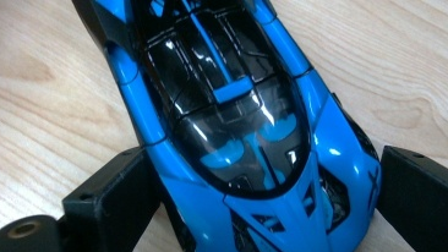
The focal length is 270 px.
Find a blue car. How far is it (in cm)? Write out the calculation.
Pixel: (262, 154)
Endpoints: (152, 161), (328, 90)
Apparent size = sqrt((328 - 152)^2 + (161 - 90)^2) = 190 px
Physical size: about 5.5 cm
Distance = focal length * physical size / apparent size = 270 * 5.5 / 190 = 7.8 cm
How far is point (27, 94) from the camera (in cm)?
11.0
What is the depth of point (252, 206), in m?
0.07
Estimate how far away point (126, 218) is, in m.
0.07
